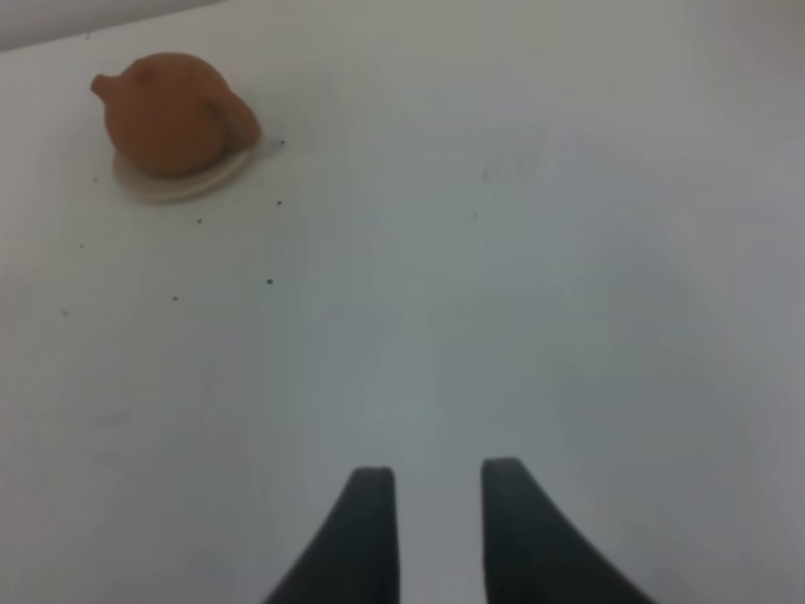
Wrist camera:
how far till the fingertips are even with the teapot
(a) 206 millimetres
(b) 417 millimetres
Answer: b
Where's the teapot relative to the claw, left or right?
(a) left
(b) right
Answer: a
